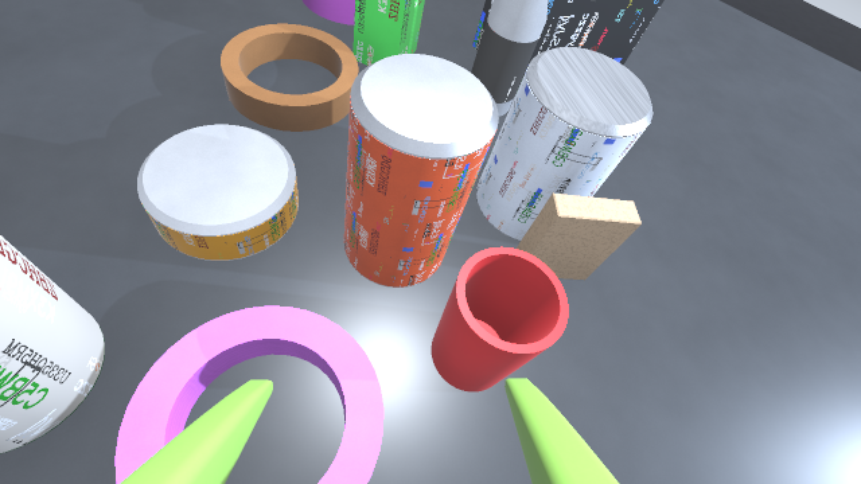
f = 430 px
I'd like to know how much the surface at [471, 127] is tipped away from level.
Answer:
0 degrees
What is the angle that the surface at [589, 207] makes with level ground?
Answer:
0 degrees
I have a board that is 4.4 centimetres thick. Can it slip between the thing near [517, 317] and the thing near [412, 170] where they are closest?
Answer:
no
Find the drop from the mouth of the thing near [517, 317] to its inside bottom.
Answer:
6.9 centimetres
